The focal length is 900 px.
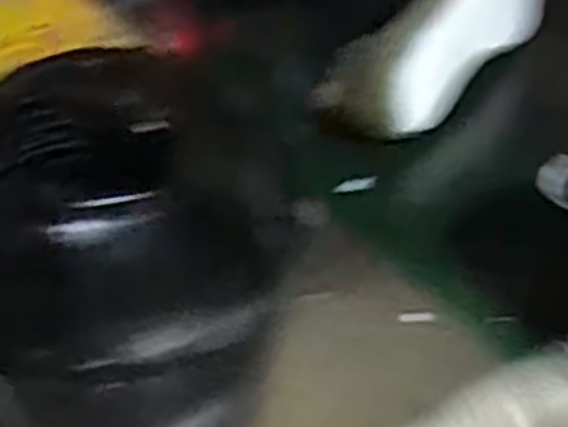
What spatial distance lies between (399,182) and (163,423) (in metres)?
0.261

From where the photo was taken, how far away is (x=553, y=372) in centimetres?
31.5

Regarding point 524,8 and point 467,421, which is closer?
point 467,421

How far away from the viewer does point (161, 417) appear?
0.471 m

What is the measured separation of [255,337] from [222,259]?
1.79 inches

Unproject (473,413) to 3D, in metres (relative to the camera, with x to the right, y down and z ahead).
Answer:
(0.065, 0.069, 0.304)

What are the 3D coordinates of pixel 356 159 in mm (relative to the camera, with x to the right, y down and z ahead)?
(53, -39, 655)

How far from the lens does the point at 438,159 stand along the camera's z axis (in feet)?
2.175

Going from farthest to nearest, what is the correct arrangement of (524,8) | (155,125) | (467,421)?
(524,8) > (155,125) > (467,421)

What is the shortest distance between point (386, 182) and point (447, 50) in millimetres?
114

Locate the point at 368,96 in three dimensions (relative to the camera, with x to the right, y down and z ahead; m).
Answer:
(0.061, -0.083, 0.648)

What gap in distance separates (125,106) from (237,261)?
0.100 m

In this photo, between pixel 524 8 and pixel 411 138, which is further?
pixel 524 8

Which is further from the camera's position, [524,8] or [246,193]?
[524,8]

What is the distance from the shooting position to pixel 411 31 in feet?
2.226

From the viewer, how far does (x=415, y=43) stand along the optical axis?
672mm

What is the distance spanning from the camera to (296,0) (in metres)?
0.845

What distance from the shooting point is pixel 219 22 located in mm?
835

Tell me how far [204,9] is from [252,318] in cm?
45.3

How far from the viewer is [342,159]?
65.0cm

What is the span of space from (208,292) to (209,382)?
0.048m

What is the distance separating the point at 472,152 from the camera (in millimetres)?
671

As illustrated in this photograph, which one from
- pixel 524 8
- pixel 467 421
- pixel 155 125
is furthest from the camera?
pixel 524 8
